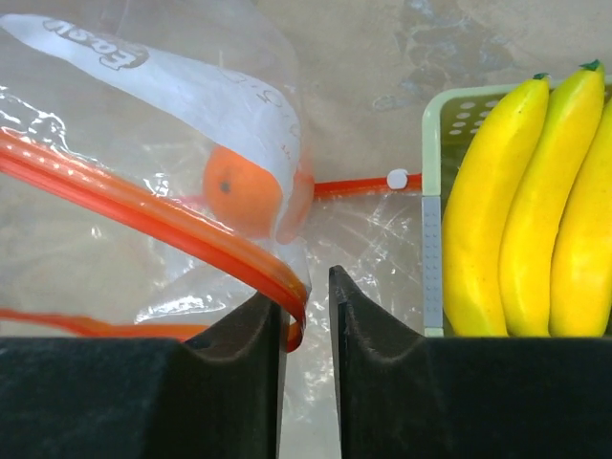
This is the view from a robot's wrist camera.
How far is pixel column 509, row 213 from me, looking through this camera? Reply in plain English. Somewhere near 22.5 cm.
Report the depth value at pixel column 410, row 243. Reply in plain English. Its depth is about 30.6 cm.
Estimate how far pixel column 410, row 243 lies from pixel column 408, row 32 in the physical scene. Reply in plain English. Around 17.9 cm, point to point.
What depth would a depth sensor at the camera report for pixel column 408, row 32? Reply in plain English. Maybe 31.6 cm.
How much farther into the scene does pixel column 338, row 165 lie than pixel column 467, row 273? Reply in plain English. by 9.9 cm
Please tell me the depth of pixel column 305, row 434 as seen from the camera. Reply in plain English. 31.7 cm from the camera.
